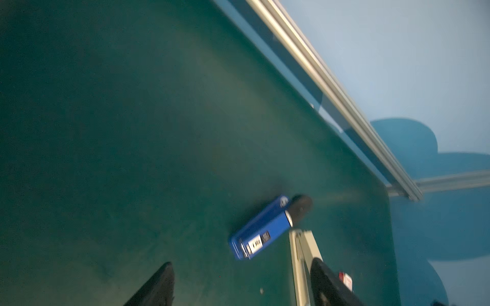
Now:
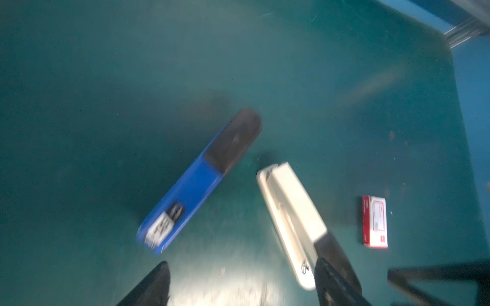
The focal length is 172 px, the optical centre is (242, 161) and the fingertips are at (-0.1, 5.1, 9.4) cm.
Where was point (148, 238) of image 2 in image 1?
[248, 247]
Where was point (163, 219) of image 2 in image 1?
[258, 239]
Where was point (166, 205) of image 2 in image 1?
[261, 232]
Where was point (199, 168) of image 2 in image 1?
[282, 217]
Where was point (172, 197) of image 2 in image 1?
[266, 228]
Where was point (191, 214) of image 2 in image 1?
[270, 242]
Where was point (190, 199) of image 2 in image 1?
[273, 233]
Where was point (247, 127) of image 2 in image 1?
[306, 204]
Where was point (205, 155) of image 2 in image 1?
[286, 211]
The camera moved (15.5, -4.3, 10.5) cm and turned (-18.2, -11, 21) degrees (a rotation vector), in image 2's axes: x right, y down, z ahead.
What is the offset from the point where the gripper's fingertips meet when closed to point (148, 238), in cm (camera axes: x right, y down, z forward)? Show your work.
Same point in image 1: (248, 247)
Lens distortion: small
Corrected for the turn = (248, 247) rotated by (18.2, 11, -21) degrees = (299, 176)
Parallax in x = 299 − 148 = 151 px
Pixels from centre = 299 − 242 = 57 px
Depth = (focal length × move right − pixels from centre × move ahead) ÷ parallax = (172 × 15.5 − 57 × 10.5) ÷ 151 = (2666 − 598.5) ÷ 151 = 2067.5 ÷ 151 = 13.7 cm
Right of the camera ≈ -7.5 cm
Down from the camera ≈ 5.7 cm
From the fingertips = (right, down, depth) − fingertips = (-7.5, 5.7, 13.7) − (-0.1, 5.1, 9.4) = (-7.4, 0.6, 4.3) cm
If I closed now, would that point be between the fingertips? no
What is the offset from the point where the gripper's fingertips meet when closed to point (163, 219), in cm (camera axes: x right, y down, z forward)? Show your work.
Same point in image 1: (258, 239)
Lens distortion: small
Corrected for the turn = (258, 239) rotated by (18.2, 11, -21) degrees = (306, 167)
Parallax in x = 306 − 163 = 143 px
Pixels from centre = 306 − 242 = 64 px
Depth = (focal length × move right − pixels from centre × move ahead) ÷ parallax = (172 × 15.5 − 64 × 10.5) ÷ 143 = (2666 − 672) ÷ 143 = 1994 ÷ 143 = 13.9 cm
Right of the camera ≈ -6.4 cm
Down from the camera ≈ 4.4 cm
From the fingertips = (right, down, depth) − fingertips = (-6.4, 4.4, 13.9) − (-0.1, 5.1, 9.4) = (-6.3, -0.7, 4.5) cm
If I closed now, would that point be between the fingertips? no
